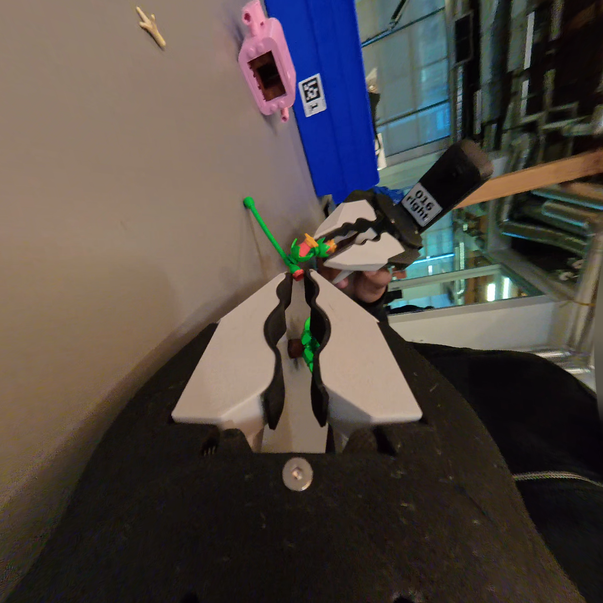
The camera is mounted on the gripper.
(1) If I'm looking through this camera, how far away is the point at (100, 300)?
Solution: 77 mm
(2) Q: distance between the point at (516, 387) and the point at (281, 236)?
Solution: 333 mm
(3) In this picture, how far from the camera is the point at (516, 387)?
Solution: 308 mm
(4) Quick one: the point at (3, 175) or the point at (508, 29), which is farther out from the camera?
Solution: the point at (508, 29)
